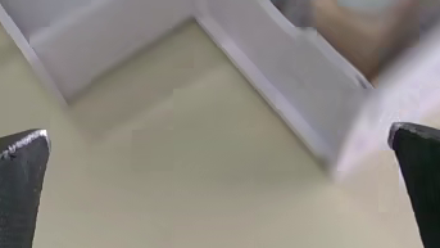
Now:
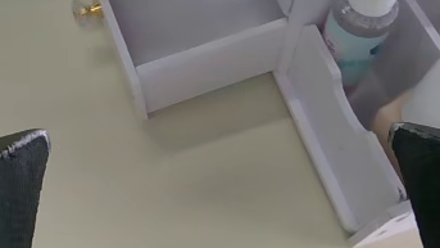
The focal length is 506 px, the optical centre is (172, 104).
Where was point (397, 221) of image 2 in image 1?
[370, 124]
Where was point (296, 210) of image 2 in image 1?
[260, 155]
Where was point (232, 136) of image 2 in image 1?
[168, 98]
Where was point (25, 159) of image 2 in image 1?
on the gripper
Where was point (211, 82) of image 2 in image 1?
[125, 43]
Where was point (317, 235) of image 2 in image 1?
[290, 176]
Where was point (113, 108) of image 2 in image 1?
[27, 105]
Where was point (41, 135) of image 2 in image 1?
on the gripper
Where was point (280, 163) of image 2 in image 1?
[228, 111]
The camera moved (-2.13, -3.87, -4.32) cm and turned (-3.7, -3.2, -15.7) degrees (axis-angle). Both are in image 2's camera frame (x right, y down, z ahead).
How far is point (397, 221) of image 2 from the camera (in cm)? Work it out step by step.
Same point in image 1: (370, 124)
Lens distortion: small
Without the rotation = (370, 124) rotated by (3.7, 3.2, 15.7) degrees = (393, 150)
Parallax in y = 150 - 221 = -71 px
Pixels from centre = 150 - 104 = 46 px
Depth = (focal length · move down - pixels from centre · move ahead) / parallax = (506 · (-3.87) - 46 · (-4.32)) / (-71) = (-1958.22 - (-198.72)) / (-71) = -1759.5 / (-71) = 24.8 cm
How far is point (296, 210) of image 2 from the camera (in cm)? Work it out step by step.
Same point in image 1: (260, 155)
Lens distortion: small
Without the rotation = (260, 155) rotated by (3.7, 3.2, 15.7) degrees = (276, 149)
Parallax in y = 149 - 210 = -61 px
Pixels from centre = 149 - 104 = 45 px
Depth = (focal length · move down - pixels from centre · move ahead) / parallax = (506 · (-3.87) - 45 · (-4.32)) / (-61) = (-1958.22 - (-194.4)) / (-61) = -1763.82 / (-61) = 28.9 cm
